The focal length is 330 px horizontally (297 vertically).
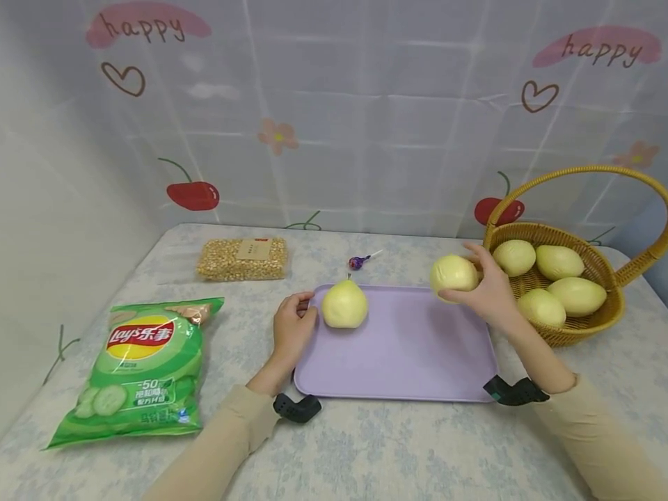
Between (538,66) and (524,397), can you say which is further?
(538,66)

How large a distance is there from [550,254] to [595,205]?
0.15 m

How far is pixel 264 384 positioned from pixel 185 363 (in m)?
0.12

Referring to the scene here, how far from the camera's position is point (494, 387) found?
0.40m

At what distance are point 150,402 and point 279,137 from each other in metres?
0.47

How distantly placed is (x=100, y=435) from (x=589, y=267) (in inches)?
31.03

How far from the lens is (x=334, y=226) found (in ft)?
2.42

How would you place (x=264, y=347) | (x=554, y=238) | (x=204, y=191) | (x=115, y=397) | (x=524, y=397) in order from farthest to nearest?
(x=204, y=191) → (x=554, y=238) → (x=264, y=347) → (x=115, y=397) → (x=524, y=397)

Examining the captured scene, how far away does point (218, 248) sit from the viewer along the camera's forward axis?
0.66 meters

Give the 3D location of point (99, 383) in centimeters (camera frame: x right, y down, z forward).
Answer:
(-28.4, 18.0, 44.1)

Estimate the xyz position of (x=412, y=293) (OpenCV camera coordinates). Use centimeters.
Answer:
(14.4, 8.7, 59.5)

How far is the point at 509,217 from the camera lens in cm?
64.0

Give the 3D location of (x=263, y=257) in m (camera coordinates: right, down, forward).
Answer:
(-0.129, 0.015, 0.637)

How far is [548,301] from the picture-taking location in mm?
483

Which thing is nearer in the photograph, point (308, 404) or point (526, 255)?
point (308, 404)

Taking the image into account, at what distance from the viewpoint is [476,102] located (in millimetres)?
488

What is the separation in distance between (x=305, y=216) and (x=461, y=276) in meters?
0.38

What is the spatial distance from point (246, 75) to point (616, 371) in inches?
29.58

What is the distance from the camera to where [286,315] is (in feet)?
1.72

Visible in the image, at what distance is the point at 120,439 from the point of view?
0.45 m

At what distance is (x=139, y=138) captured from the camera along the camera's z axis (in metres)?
0.60

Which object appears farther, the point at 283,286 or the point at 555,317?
the point at 283,286

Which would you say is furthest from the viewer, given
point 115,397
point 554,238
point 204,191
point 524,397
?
point 204,191
